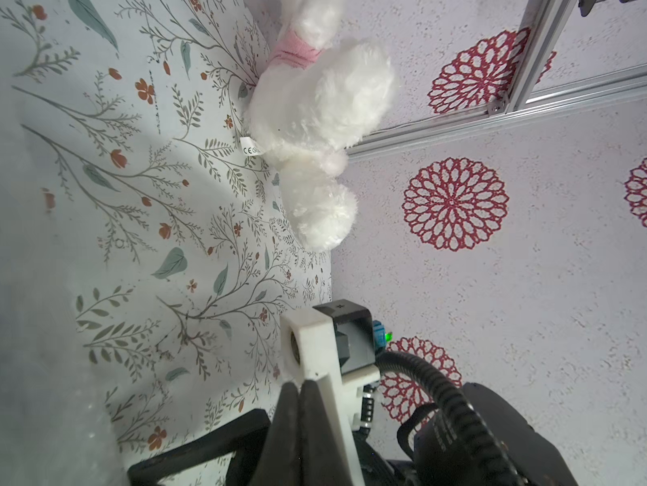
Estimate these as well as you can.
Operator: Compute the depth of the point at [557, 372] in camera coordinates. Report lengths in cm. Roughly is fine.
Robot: 52 cm
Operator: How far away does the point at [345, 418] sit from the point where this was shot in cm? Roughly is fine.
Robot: 13 cm
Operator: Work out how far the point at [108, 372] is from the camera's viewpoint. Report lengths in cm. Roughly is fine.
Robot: 15 cm
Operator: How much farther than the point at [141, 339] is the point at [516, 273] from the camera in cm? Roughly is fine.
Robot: 40 cm
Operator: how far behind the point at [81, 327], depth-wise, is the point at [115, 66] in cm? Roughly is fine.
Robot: 3 cm
